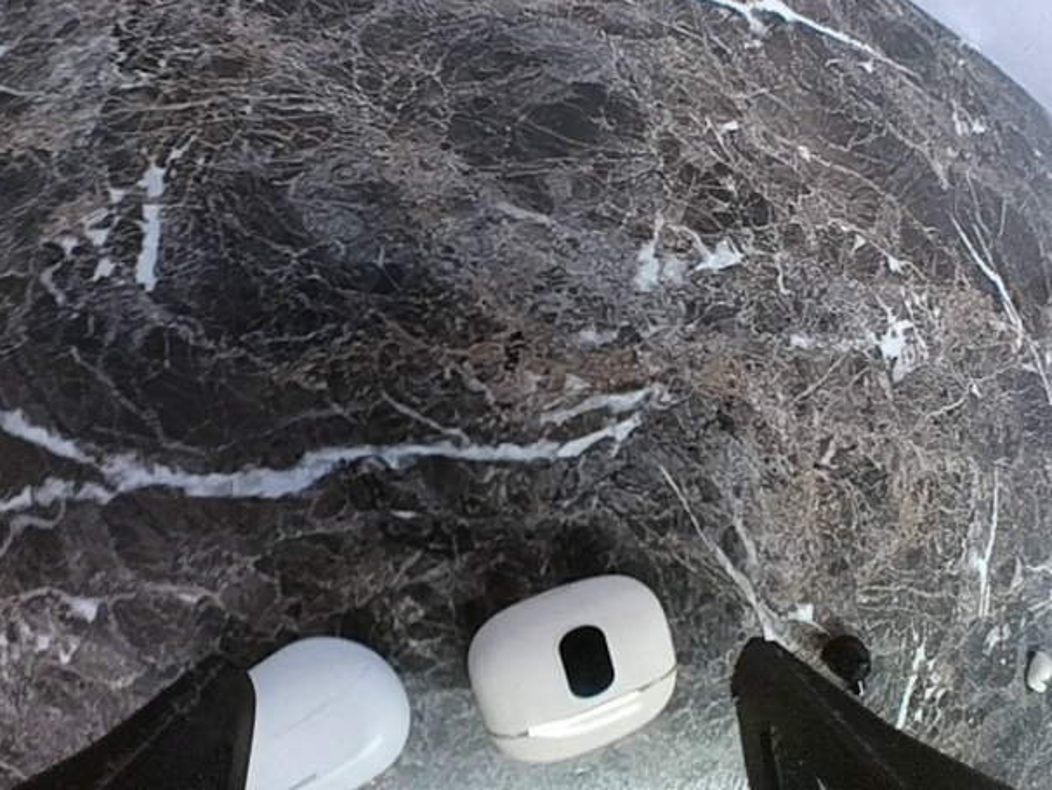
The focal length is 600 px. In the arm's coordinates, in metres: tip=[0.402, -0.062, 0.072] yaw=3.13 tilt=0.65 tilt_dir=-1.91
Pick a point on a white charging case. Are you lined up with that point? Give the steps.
White charging case: at (572, 667)
Going straight down, the gripper lands at: (442, 623)
Error right in the picture: about 0.027 m
Error up in the picture: about -0.008 m
Picture right, in the arm's axes = (cos(yaw), sin(yaw)) = (cos(3.13), sin(3.13)) = (-1.000, 0.012)
Picture up, in the arm's axes = (-sin(yaw), cos(yaw)) = (-0.012, -1.000)
Move = error right * picture right + error up * picture up = 0.027 * (-1.000, 0.012) + (-0.008) * (-0.012, -1.000) = (-0.027, 0.008) m
Goal = tip + move = (0.402, -0.062) + (-0.027, 0.008) = (0.375, -0.054) m
Length of the move = sqrt((-0.027)^2 + 0.008^2) = 0.028 m
Lined up (within 0.02 m)? 0.028 >= 0.02, so no
